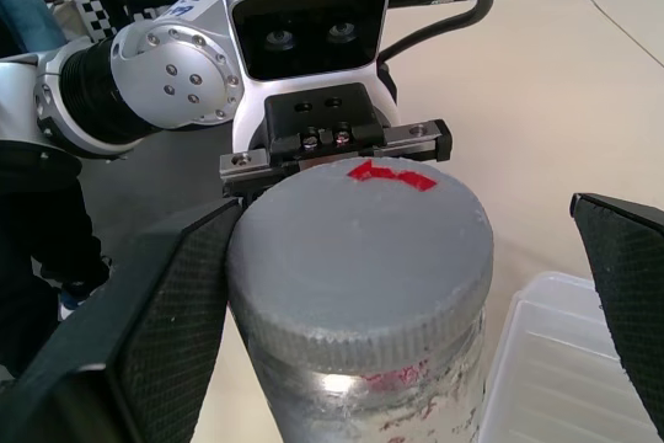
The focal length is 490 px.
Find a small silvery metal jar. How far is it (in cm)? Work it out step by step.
Location: (360, 261)
Opposite edges: (234, 313), (482, 313)
Span in pixels = 482 - 234 = 248 px
True span ≈ 4.1 cm
Depth = focal length × true span / span in pixels = 490 × 4.1 / 248 = 8.1 cm
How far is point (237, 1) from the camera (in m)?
0.124
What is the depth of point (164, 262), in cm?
6.5
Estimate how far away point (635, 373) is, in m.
0.079
